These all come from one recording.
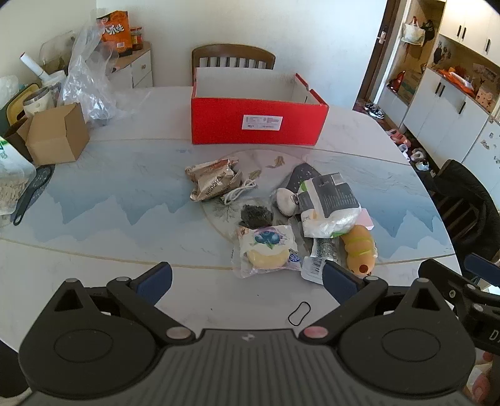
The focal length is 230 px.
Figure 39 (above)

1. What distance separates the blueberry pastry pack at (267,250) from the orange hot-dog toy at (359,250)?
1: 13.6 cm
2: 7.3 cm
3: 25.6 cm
1
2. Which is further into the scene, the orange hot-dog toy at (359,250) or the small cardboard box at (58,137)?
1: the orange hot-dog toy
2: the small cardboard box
2
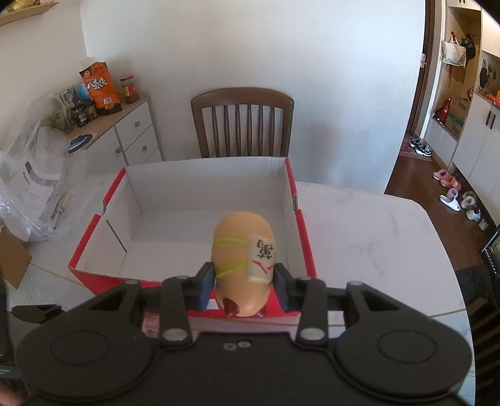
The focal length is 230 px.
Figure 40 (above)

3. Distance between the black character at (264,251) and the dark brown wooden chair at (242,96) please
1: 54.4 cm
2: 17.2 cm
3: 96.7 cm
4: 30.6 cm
3
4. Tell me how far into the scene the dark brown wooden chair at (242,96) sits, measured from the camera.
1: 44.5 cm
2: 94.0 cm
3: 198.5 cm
2
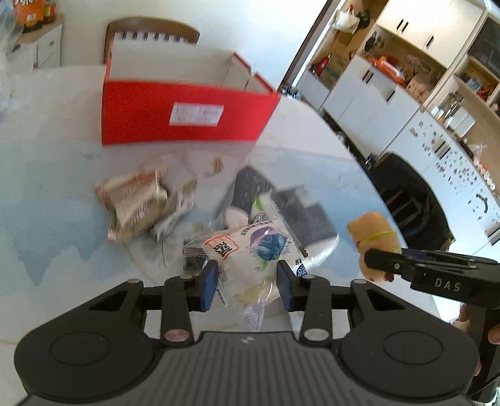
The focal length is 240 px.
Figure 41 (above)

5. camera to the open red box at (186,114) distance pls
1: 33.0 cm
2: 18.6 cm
1
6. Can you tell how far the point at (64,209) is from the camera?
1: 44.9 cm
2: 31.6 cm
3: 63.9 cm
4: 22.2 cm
4
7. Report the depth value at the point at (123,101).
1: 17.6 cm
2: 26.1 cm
2
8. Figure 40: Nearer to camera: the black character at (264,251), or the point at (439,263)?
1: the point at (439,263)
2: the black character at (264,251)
2
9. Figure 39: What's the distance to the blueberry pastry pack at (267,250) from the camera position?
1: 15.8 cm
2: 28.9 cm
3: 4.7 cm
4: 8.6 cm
2
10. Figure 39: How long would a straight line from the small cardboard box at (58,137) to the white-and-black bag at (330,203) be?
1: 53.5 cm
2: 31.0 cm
1
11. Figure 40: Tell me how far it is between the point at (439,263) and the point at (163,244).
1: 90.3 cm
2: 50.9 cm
2
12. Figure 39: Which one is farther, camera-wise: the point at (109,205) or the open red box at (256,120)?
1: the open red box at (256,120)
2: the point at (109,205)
1
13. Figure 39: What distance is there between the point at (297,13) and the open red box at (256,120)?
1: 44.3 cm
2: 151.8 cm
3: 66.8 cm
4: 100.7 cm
4
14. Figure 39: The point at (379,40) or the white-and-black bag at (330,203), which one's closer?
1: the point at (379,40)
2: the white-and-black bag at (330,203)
2
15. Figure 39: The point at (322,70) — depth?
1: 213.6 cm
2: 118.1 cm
2
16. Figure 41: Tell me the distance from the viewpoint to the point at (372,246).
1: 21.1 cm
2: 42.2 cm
1
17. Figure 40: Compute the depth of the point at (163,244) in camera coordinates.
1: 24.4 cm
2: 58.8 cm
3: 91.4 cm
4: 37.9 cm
4
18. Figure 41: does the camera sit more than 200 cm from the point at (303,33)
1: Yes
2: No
2
